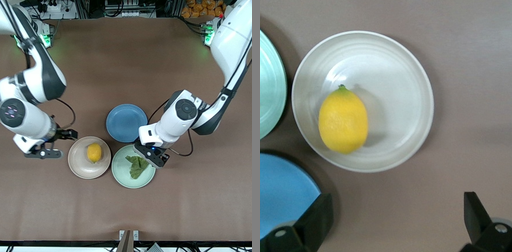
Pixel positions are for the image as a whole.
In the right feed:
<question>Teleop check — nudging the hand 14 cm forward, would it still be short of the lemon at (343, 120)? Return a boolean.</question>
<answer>false</answer>
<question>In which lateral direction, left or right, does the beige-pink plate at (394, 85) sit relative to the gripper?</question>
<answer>left</answer>
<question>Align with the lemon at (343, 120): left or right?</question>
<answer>left</answer>
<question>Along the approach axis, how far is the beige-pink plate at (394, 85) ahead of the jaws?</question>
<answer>162 mm</answer>
